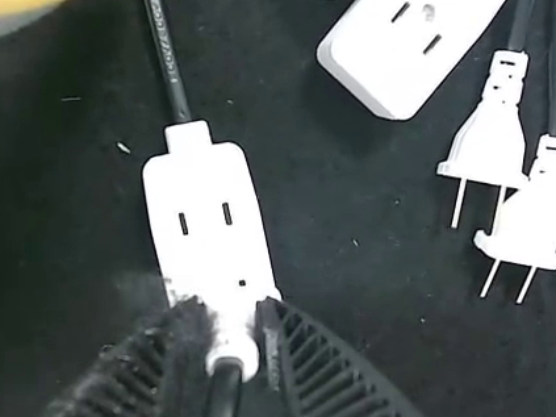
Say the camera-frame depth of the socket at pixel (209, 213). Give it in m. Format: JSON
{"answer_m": 0.157}
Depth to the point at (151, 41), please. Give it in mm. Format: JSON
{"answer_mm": 166}
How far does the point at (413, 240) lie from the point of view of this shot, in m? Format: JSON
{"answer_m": 0.185}
